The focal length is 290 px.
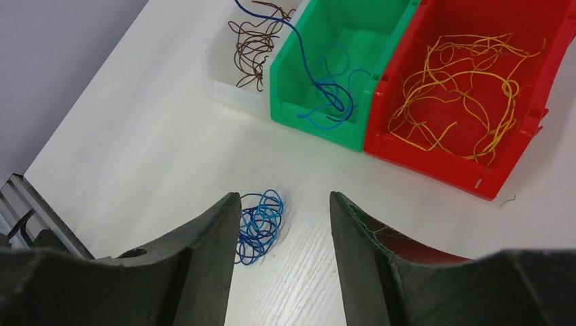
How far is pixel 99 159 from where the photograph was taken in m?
0.509

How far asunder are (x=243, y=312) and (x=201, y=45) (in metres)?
0.433

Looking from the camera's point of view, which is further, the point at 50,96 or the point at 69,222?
the point at 50,96

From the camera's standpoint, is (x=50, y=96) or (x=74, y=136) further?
(x=50, y=96)

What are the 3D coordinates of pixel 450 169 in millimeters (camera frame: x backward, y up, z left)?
(-254, -5, -143)

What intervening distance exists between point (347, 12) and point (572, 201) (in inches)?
12.04

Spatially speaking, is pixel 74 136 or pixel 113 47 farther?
pixel 113 47

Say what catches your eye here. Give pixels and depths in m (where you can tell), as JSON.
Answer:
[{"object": "green bin", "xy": [319, 128], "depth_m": 0.320}, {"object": "clear bin", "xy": [232, 97]}, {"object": "red bin", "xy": [421, 159], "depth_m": 0.266}]

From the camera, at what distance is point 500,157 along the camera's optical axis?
0.226m

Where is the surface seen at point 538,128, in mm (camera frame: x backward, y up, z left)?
(-209, 25, -181)

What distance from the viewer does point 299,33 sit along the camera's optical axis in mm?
329

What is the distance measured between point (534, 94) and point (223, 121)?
1.146 feet

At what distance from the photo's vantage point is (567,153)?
258 mm

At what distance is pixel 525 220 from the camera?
25.2 centimetres

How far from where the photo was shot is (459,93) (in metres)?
0.309

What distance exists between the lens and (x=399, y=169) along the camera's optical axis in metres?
0.308

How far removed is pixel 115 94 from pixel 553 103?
655 millimetres

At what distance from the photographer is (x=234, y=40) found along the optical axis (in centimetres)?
40.5
